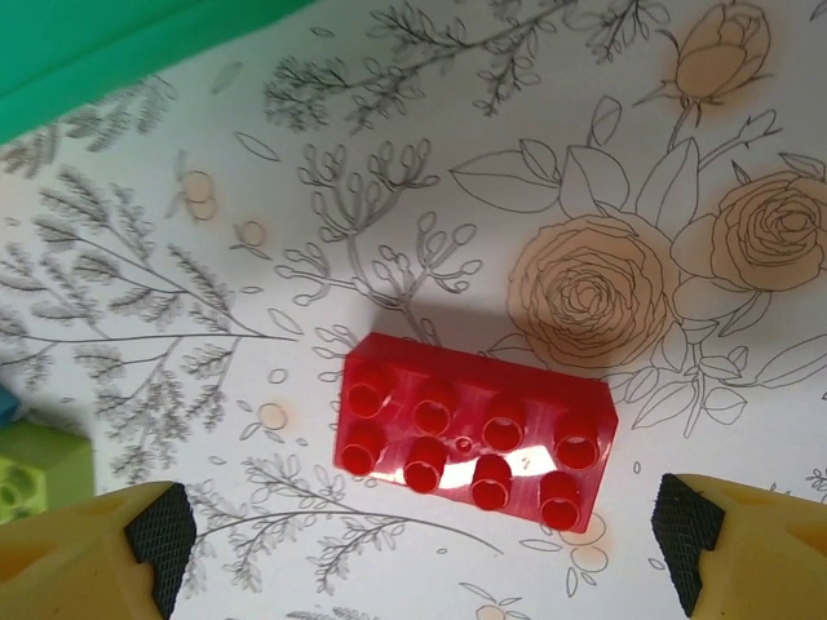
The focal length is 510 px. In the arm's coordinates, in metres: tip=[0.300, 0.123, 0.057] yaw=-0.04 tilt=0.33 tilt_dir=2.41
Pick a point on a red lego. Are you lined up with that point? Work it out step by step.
Red lego: pixel (489, 433)
Going straight down, the gripper lands at: (451, 435)
Gap right in the image ≈ 0.009 m
Gap up in the image ≈ 0.002 m
Image right, in the arm's axes = (cos(yaw), sin(yaw)) = (cos(-0.04), sin(-0.04)) = (0.999, -0.040)
Image up, in the arm's axes = (-sin(yaw), cos(yaw)) = (0.040, 0.999)
Move = gap right · image right + gap up · image up = 0.009 · (0.999, -0.040) + 0.002 · (0.040, 0.999) = (0.009, 0.002) m
New position = tip + move = (0.300, 0.123) + (0.009, 0.002) = (0.309, 0.125) m
Distance to move = √(0.009² + 0.002²) = 0.009 m
Lined up (within 0.02 m)? 0.009 < 0.02, so yes
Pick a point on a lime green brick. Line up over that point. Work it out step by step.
Lime green brick: pixel (47, 468)
Going straight down, the gripper lands at: (451, 435)
Gap right in the image ≈ -0.130 m
Gap up in the image ≈ -0.027 m
Image right, in the arm's axes = (cos(yaw), sin(yaw)) = (cos(-0.04), sin(-0.04)) = (0.999, -0.040)
Image up, in the arm's axes = (-sin(yaw), cos(yaw)) = (0.040, 0.999)
Move = gap right · image right + gap up · image up = -0.130 · (0.999, -0.040) + (-0.027) · (0.040, 0.999) = (-0.131, -0.022) m
New position = tip + move = (0.300, 0.123) + (-0.131, -0.022) = (0.169, 0.101) m
Distance to move = √((-0.131)² + (-0.022)²) = 0.133 m
Lined up already (within 0.02 m)? 0.133 ≥ 0.02, so no
